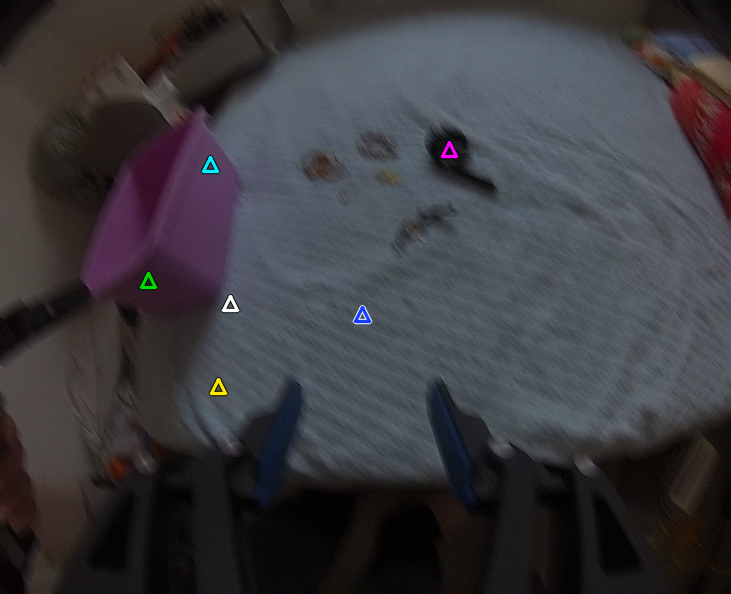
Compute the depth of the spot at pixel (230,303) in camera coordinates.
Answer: Roughly 457 millimetres.
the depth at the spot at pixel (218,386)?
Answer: Roughly 407 millimetres.
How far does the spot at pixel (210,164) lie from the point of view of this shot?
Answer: Roughly 450 millimetres.
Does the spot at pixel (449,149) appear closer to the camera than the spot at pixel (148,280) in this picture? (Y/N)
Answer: N.
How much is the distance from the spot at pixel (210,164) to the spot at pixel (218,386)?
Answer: Roughly 384 millimetres.
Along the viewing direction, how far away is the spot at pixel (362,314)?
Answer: Roughly 382 millimetres.
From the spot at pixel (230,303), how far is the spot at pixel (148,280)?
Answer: Roughly 146 millimetres.
